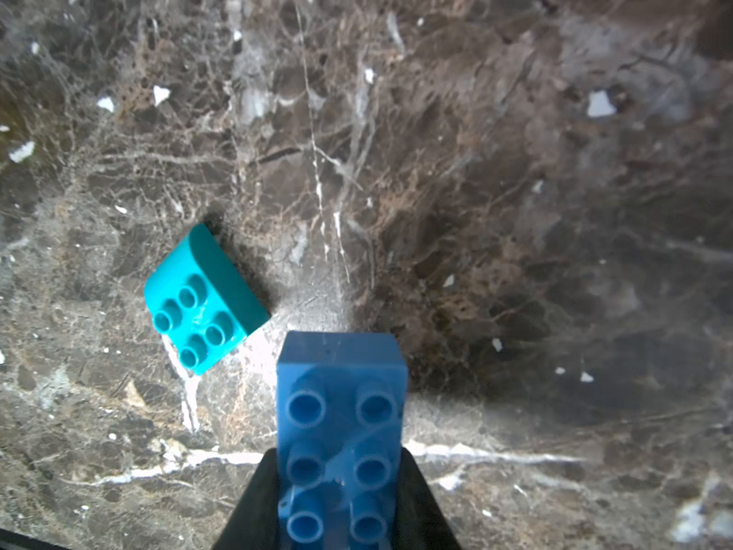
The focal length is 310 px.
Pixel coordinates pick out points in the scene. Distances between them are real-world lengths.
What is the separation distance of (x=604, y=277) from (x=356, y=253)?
0.262ft

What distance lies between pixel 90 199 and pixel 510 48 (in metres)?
0.176

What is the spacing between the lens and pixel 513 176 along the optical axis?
104 millimetres

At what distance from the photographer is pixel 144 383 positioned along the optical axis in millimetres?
150

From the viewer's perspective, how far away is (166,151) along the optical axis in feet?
0.395

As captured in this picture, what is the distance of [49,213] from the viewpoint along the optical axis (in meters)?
0.137

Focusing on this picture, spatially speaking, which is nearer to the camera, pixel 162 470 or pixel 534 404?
pixel 534 404

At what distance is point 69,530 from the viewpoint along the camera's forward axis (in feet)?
0.629

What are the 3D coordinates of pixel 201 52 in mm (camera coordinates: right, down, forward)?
(-62, -77, 110)

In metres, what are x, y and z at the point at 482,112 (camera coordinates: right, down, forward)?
(0.035, -0.047, 0.101)

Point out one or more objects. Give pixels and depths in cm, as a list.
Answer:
- teal brick (203, 304): 11.0 cm
- blue brick (338, 427): 7.3 cm

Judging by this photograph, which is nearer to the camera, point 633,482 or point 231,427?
point 633,482

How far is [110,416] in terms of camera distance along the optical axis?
6.29 inches

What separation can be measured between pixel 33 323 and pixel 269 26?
195mm

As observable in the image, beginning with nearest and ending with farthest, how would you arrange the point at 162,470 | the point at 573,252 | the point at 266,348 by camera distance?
the point at 573,252 → the point at 266,348 → the point at 162,470

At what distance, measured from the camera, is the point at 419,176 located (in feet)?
0.353

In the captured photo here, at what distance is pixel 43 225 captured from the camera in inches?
5.48

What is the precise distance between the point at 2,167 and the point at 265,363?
0.530 feet
